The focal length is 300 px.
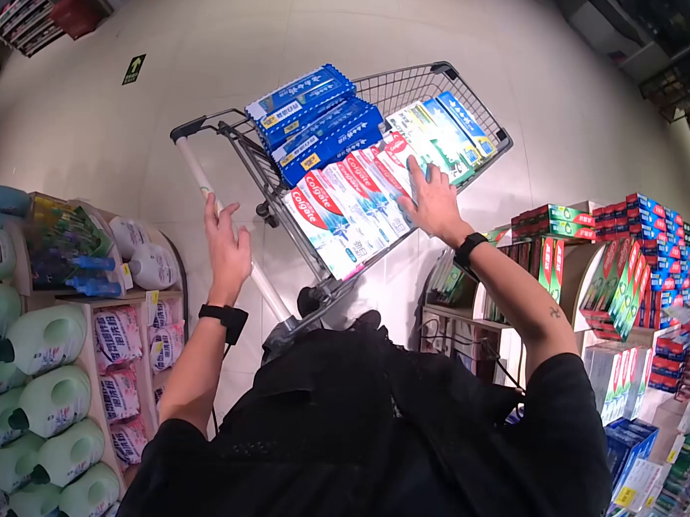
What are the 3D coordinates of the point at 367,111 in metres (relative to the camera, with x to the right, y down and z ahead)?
(0.049, -0.304, 0.574)

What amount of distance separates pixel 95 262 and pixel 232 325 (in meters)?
0.67

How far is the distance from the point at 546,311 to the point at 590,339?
516mm

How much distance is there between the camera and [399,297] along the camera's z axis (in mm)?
1569

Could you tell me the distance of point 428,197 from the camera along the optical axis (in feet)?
1.82

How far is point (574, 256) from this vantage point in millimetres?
867

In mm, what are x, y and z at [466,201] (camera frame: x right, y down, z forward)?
(744, -350, 1722)

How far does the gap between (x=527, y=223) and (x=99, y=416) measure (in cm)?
157.9

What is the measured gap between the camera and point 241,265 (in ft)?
1.68

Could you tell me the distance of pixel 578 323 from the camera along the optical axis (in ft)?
2.05

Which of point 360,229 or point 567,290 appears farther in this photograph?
point 567,290

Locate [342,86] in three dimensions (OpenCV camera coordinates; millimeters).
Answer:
(0, -399, 619)

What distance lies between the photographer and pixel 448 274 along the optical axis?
1.32 meters

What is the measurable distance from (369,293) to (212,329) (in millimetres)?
1207

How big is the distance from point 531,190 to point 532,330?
1792 millimetres

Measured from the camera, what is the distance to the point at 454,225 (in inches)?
20.52

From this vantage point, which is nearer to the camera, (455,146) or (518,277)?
(518,277)

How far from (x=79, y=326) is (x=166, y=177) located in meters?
1.14

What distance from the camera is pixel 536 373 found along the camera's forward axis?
28.8 cm

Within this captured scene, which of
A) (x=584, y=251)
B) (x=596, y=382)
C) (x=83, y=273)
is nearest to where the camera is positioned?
(x=596, y=382)

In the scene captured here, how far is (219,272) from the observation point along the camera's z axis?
49.9 centimetres

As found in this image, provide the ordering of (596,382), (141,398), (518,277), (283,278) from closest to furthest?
(518,277) < (596,382) < (141,398) < (283,278)

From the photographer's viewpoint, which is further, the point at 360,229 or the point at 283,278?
the point at 283,278
